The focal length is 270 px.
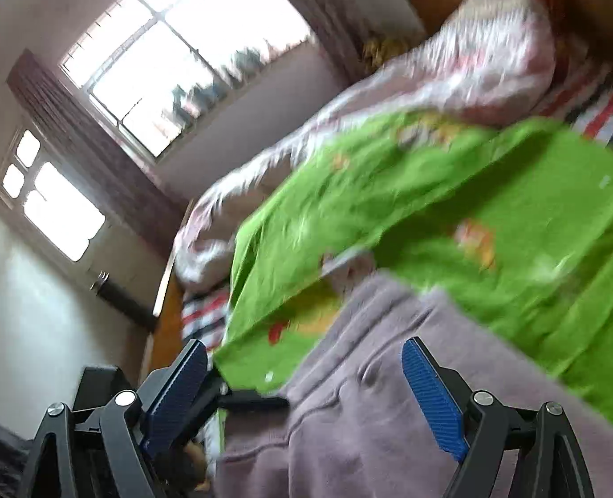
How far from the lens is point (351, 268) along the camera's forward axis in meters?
0.273

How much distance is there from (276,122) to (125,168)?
1.174 meters

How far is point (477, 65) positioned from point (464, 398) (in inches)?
42.33

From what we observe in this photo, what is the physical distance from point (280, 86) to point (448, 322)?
2079 millimetres

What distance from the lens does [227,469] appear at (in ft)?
0.429

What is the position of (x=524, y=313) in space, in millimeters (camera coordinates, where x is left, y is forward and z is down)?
(-156, 147, 42)

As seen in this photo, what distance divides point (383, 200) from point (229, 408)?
0.270 m

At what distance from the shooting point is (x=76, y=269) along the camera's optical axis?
1982mm

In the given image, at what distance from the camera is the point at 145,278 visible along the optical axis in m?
2.196

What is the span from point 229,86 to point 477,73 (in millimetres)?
1747

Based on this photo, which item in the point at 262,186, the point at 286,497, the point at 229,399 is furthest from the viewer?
the point at 262,186

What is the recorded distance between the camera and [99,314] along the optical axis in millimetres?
2046

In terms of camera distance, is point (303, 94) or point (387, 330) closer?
point (387, 330)

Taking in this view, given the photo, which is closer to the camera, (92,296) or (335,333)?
(335,333)

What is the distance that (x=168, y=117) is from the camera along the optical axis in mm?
1778

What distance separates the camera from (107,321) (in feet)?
6.842

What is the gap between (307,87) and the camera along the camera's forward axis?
5.916 ft

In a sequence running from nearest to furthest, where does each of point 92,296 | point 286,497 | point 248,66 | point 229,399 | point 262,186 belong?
point 286,497 → point 229,399 → point 262,186 → point 248,66 → point 92,296

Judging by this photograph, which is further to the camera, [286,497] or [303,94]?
[303,94]

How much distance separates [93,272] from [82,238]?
13.46 inches

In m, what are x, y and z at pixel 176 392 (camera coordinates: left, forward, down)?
(0.043, 0.074, 0.046)

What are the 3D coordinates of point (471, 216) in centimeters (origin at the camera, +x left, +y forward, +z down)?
(-16.1, 23.5, -3.5)

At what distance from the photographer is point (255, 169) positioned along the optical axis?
3.008 feet
